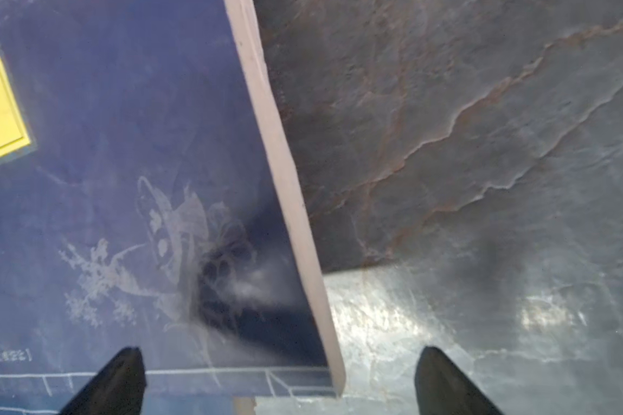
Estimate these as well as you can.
Is it a move to the right to line the TCP up with the top navy book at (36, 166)?
nope

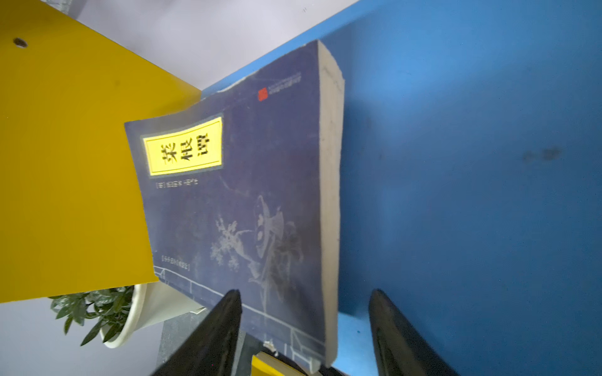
Is it a move to the right to line the TCP up with the yellow title label?
nope

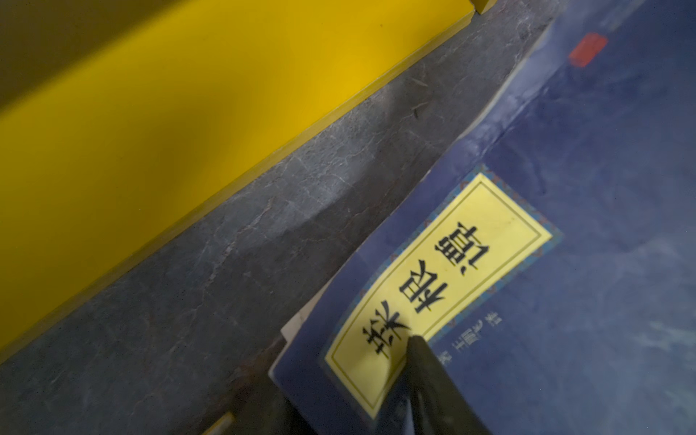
Is it a move to the right to line the TCP up with the yellow title label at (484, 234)?
yep

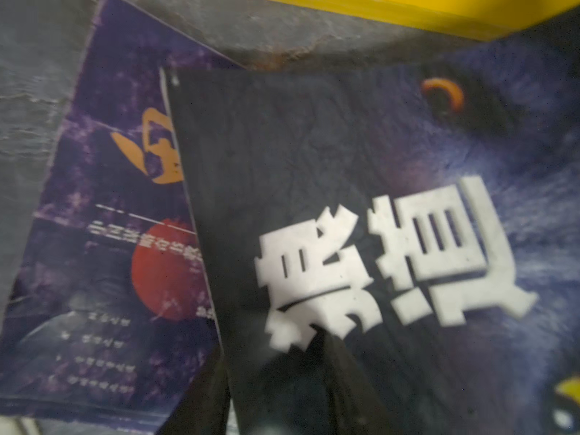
Is it a move to the right to line the TCP up with the yellow book?
yep

